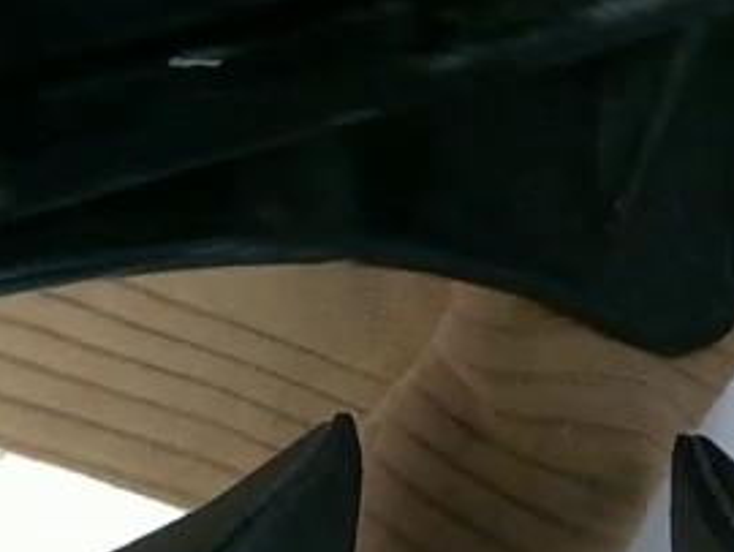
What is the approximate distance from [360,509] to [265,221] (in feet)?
0.202

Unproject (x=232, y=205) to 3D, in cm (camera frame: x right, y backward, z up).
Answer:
(-1.1, -9.6, 0.6)

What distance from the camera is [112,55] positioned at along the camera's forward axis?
75 mm

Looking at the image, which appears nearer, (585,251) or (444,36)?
(444,36)

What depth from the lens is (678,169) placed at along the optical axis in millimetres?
120

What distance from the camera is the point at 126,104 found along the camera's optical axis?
78mm

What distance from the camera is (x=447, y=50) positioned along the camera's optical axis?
0.275 feet

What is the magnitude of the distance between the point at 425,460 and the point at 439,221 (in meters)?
0.057

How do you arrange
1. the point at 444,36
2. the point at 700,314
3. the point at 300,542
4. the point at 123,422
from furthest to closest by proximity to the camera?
the point at 123,422
the point at 700,314
the point at 300,542
the point at 444,36

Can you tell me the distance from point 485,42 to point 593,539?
0.092 m

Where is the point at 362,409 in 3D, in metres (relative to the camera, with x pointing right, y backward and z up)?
(0.000, -0.181, -0.022)

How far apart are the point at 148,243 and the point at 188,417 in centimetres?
9.4

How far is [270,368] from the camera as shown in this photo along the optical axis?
7.20 inches

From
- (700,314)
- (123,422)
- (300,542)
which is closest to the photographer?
(300,542)

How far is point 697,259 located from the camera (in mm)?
134

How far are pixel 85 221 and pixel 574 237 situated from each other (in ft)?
0.185

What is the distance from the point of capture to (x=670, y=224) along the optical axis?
0.127 meters

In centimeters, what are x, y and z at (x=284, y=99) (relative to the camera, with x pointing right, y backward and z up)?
(-0.6, -8.2, 1.3)

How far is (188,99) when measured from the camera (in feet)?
0.259

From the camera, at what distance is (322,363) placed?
0.182 m

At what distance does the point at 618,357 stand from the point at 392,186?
0.059 meters

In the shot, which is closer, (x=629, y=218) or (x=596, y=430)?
(x=629, y=218)

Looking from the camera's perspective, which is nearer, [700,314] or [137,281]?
[700,314]
